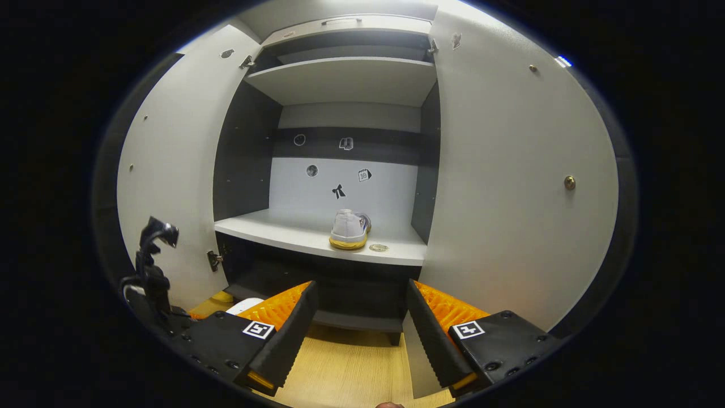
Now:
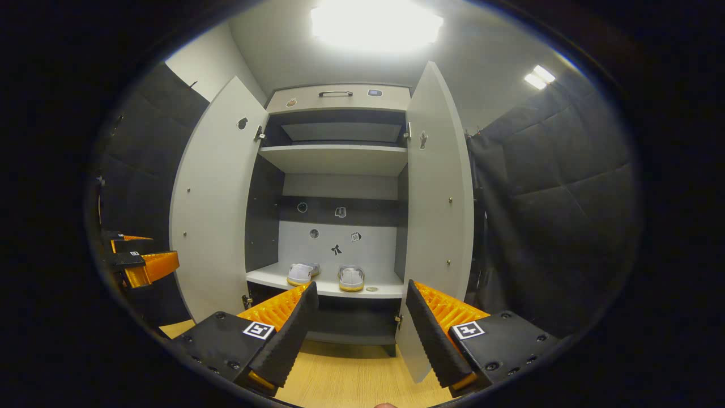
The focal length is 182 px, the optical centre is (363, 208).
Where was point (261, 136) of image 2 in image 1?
[250, 64]
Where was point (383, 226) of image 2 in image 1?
[400, 163]
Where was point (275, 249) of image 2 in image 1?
[265, 193]
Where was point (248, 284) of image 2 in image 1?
[217, 236]
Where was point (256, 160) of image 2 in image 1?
[241, 86]
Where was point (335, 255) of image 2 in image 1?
[337, 198]
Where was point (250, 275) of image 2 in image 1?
[221, 223]
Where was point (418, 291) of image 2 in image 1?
on the gripper
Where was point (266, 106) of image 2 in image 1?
[261, 42]
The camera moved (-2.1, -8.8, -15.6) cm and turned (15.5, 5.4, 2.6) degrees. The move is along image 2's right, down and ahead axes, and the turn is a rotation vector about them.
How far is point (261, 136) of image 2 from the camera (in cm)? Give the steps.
In image 1: (250, 64)
Lens distortion: too large to triangulate
Estimated depth ≈ 47.4 cm
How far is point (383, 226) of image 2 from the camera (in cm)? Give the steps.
In image 1: (400, 163)
Lens distortion: too large to triangulate
Estimated depth ≈ 71.6 cm
